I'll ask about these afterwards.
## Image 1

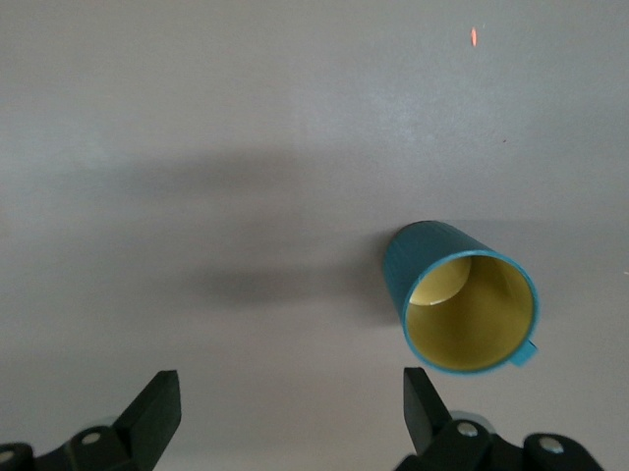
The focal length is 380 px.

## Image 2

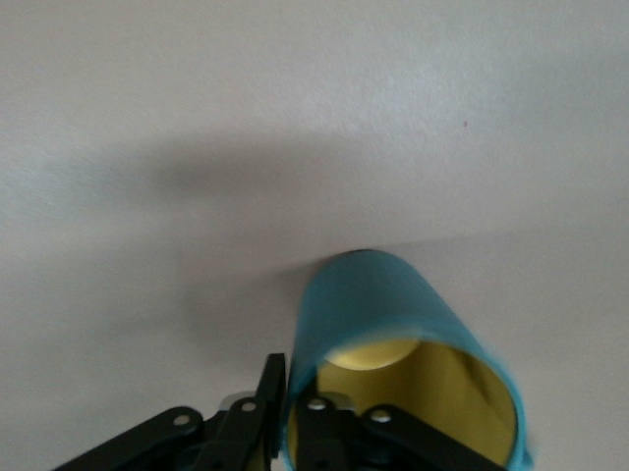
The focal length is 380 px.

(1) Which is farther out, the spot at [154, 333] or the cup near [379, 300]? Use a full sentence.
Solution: Comparing the spot at [154, 333] with the cup near [379, 300], the object at greater depth is the spot at [154, 333].
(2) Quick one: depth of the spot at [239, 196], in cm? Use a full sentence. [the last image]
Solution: Looking through the camera, the spot at [239, 196] is about 19.9 centimetres away.
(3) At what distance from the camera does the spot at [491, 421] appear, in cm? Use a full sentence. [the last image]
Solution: The photo places the spot at [491, 421] at a depth of 14.8 centimetres.
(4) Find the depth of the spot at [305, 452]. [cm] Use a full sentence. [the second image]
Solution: From the lens, the spot at [305, 452] is about 8.9 centimetres away.
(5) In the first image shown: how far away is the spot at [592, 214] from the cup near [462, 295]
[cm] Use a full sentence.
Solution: A string stretched from the cup near [462, 295] to the spot at [592, 214] would measure 12.3 centimetres.
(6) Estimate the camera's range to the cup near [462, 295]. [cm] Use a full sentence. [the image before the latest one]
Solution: The cup near [462, 295] appears at a camera distance of 31.4 centimetres.
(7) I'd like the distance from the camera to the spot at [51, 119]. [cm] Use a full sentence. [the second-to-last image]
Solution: The distance from the camera to the spot at [51, 119] is 29.5 centimetres.
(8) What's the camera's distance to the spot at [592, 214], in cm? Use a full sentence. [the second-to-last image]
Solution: The depth of the spot at [592, 214] is 30.4 centimetres.
